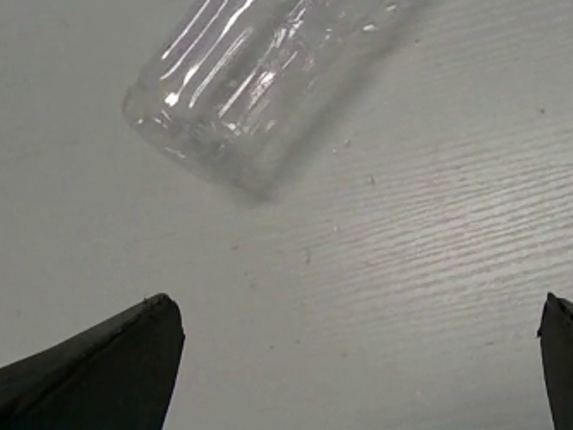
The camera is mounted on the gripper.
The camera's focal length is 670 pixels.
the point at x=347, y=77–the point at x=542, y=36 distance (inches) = 3.6
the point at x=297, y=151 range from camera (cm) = 32.9
